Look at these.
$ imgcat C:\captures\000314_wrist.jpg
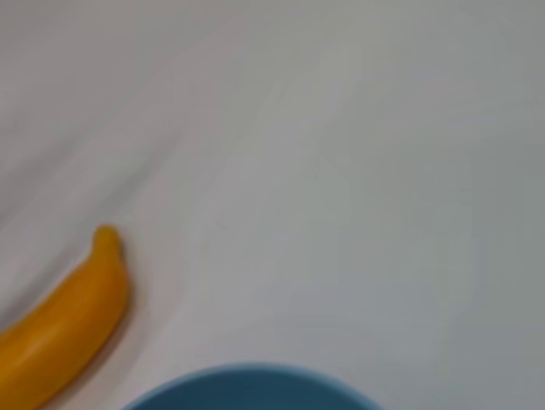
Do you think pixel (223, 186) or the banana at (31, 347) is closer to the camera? banana at (31, 347)
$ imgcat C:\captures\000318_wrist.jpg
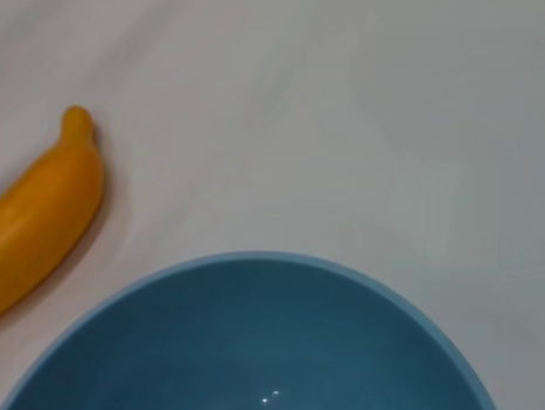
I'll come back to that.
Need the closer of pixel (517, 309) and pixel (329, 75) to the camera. pixel (517, 309)
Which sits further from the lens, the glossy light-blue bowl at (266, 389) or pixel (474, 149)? pixel (474, 149)
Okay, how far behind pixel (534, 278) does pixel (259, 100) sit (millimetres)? 93
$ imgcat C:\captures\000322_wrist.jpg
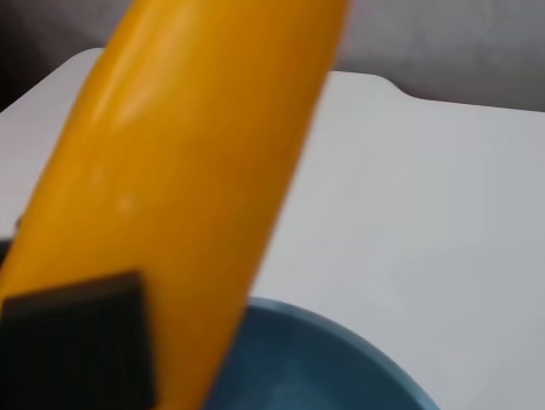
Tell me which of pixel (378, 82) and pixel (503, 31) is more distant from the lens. pixel (378, 82)
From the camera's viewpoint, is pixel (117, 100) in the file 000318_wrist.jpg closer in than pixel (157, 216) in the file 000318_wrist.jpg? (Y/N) N
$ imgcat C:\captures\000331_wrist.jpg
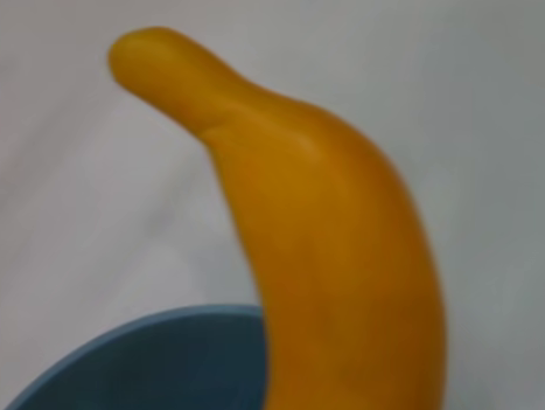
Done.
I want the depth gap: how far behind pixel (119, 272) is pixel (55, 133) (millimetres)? 58
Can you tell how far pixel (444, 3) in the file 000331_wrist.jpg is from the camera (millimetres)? 332
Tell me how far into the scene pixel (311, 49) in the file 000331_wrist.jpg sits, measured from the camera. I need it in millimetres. 342
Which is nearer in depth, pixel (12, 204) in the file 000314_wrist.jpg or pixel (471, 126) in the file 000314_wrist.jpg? pixel (471, 126) in the file 000314_wrist.jpg
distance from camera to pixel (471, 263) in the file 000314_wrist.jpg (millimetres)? 337
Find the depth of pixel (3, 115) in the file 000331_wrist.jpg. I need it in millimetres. 383
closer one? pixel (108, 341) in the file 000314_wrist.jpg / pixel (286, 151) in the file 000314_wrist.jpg pixel (108, 341) in the file 000314_wrist.jpg
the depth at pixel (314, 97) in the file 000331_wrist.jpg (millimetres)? 326
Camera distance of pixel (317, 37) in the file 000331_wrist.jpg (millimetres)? 345
